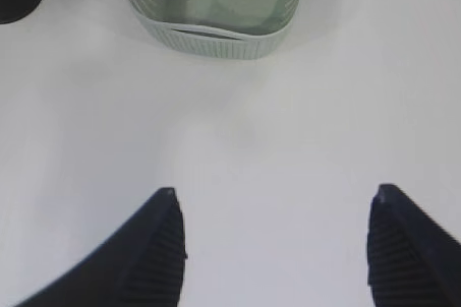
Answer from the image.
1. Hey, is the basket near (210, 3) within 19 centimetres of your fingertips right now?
no
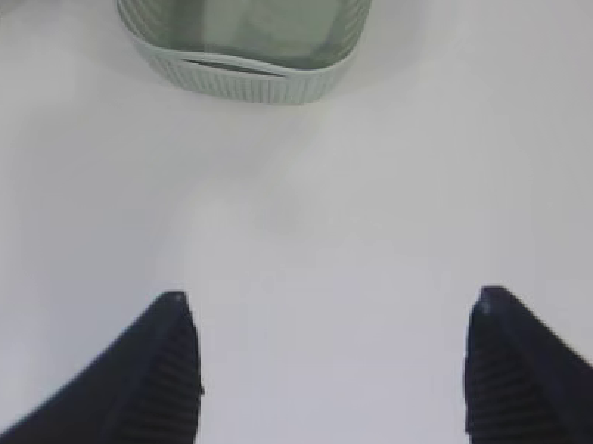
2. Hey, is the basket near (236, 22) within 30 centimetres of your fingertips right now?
no
